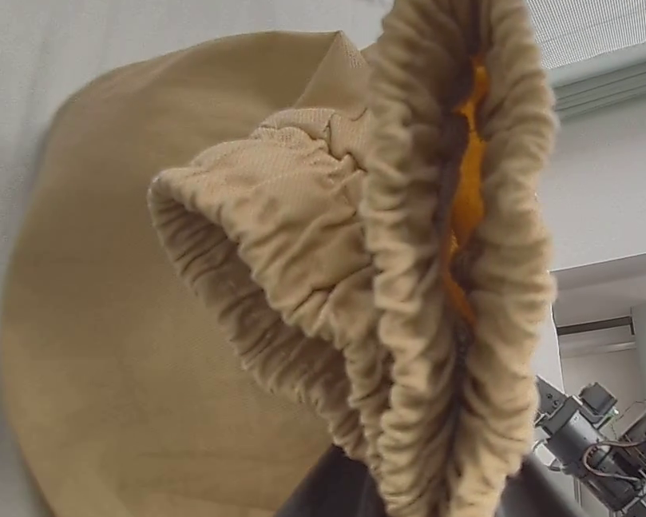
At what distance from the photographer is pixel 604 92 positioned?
1.44 metres

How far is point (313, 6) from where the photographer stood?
38.0cm

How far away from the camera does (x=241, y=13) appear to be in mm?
307

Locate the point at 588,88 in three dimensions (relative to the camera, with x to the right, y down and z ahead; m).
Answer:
(1.137, -0.721, 1.437)

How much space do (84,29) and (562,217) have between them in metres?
1.97

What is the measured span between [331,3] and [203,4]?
18.4 centimetres

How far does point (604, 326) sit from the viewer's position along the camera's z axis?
79.03 inches

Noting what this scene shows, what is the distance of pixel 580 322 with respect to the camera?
213.9cm

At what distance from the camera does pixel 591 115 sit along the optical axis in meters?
1.60

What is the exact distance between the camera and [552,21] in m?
1.25

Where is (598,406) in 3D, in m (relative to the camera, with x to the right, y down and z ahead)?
(0.289, 0.175, 0.382)

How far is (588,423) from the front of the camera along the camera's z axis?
373mm

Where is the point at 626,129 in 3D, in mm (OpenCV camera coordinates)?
(1386, -564, 1502)

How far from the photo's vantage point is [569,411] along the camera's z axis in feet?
1.23
